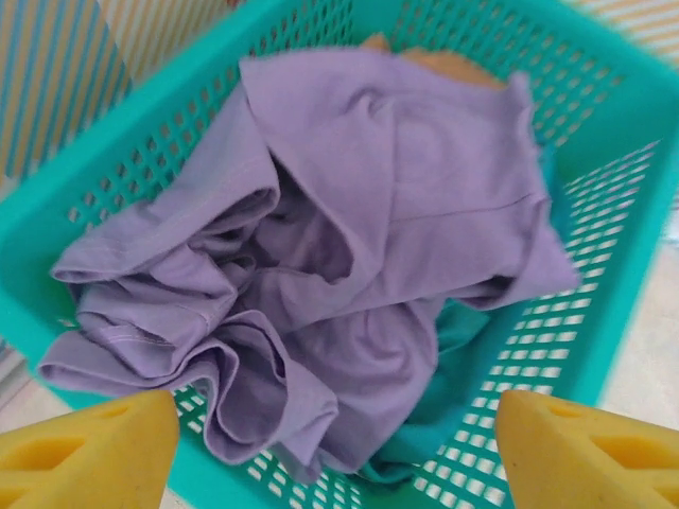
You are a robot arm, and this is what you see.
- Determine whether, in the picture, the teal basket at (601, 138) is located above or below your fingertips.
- The teal basket at (601, 138) appears above the fingertips in the picture.
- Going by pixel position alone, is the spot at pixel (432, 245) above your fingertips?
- Yes.
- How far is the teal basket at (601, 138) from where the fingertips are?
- That's about 30.1 cm.
